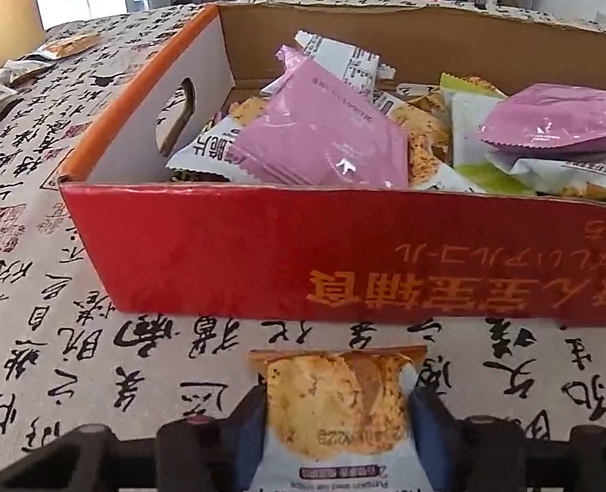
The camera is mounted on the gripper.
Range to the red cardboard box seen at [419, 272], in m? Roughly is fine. The camera is 0.17 m from the red cardboard box seen at [419, 272].
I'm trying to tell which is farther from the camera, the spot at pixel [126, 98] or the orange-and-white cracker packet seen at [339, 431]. the spot at pixel [126, 98]
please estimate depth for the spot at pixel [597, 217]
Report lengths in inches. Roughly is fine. It's 6 in away.
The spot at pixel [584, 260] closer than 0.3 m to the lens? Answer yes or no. Yes
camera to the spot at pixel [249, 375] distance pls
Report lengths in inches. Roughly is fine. Maybe 7 in.
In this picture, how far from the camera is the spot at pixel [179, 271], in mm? The spot at pixel [179, 271] sits about 180 mm away.
